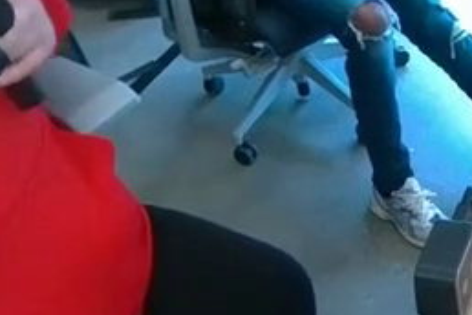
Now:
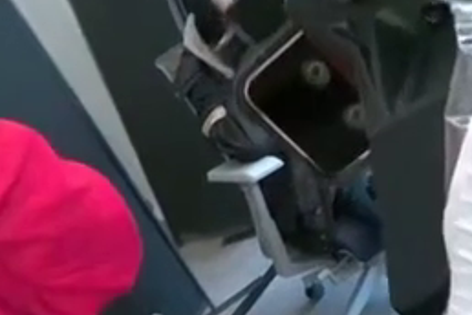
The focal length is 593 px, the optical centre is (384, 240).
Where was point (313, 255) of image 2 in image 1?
[227, 42]
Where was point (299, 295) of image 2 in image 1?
[196, 87]
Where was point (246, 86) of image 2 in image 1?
moved
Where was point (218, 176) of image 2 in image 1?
out of view
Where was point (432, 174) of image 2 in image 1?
moved
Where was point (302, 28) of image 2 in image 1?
moved
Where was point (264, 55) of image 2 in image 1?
moved
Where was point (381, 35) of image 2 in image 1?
moved
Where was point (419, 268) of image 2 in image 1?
moved
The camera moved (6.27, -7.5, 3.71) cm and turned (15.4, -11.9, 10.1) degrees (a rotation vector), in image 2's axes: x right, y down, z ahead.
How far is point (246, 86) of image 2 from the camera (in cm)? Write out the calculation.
Same point in image 1: it moved, so can't triangulate
Depth by eye ≈ 16.8 cm
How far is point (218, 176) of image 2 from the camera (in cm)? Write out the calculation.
Same point in image 1: out of view, so can't triangulate
Depth by eye ≈ 148.3 cm
